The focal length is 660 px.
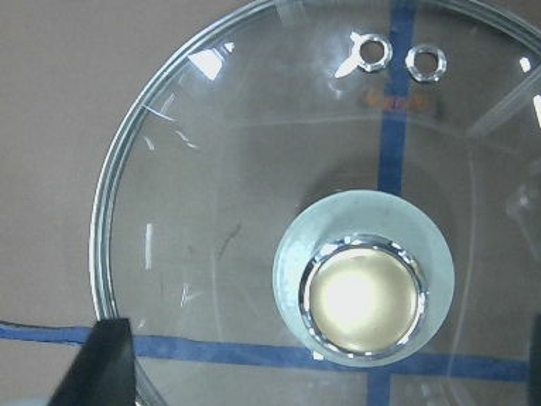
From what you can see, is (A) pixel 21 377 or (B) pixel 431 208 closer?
(B) pixel 431 208

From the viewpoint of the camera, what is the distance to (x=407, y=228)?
241 mm

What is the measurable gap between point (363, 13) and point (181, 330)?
161 millimetres

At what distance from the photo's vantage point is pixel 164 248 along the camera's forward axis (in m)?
0.298

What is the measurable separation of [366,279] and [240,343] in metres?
0.097

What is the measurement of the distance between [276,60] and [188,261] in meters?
0.097

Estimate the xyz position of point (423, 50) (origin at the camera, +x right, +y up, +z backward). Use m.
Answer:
(0.064, 0.064, -0.272)

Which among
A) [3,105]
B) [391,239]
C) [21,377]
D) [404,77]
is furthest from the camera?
[21,377]

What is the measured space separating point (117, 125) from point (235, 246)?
2.93 inches

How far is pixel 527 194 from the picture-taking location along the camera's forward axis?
0.910 feet

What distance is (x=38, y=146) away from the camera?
297mm

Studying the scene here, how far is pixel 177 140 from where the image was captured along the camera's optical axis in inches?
11.41

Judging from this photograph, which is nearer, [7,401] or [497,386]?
[497,386]

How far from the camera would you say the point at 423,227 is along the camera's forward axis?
24.5cm

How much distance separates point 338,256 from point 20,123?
0.161 metres

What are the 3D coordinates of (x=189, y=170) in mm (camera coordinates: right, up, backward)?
(-35, 14, -291)

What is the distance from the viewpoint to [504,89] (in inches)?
10.67

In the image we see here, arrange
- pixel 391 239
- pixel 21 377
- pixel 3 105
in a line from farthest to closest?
pixel 21 377 → pixel 3 105 → pixel 391 239

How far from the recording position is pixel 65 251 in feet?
0.997

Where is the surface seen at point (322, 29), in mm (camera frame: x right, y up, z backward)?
(22, 73, -275)

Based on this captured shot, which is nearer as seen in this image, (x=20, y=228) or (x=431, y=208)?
(x=431, y=208)

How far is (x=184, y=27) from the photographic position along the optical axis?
282mm
